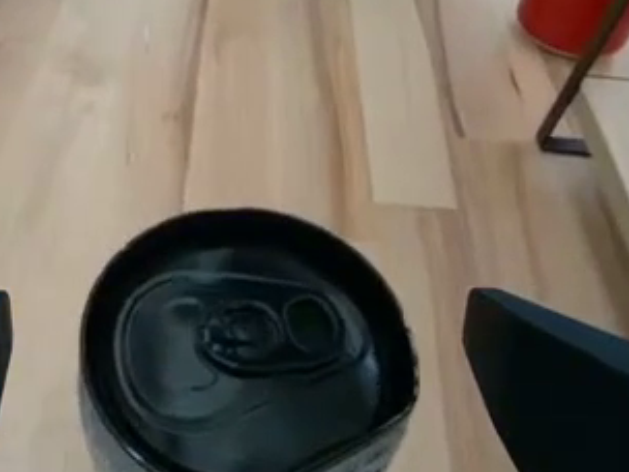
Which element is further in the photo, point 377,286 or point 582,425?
point 377,286

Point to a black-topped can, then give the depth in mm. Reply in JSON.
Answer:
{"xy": [247, 365], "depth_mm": 108}

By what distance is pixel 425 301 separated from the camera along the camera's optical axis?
313 mm

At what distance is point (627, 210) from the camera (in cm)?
30.5

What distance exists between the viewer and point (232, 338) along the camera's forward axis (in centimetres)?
11.1

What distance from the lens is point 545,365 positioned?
0.310 feet

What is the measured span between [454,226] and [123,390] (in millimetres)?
258

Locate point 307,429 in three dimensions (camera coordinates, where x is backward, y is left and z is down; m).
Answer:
(-0.104, 0.002, 0.029)

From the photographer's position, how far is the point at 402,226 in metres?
0.336

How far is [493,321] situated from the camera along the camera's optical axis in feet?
0.348

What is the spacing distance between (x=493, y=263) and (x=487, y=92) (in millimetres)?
124

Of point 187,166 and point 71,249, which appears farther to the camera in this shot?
point 187,166

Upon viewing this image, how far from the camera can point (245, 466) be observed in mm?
99

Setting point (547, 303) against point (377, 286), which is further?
point (547, 303)

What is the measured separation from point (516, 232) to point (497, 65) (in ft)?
0.422

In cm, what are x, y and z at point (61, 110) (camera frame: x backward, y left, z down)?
(-34.5, 13.8, -6.8)

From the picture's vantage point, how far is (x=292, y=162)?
0.350 m

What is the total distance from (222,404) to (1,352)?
34mm
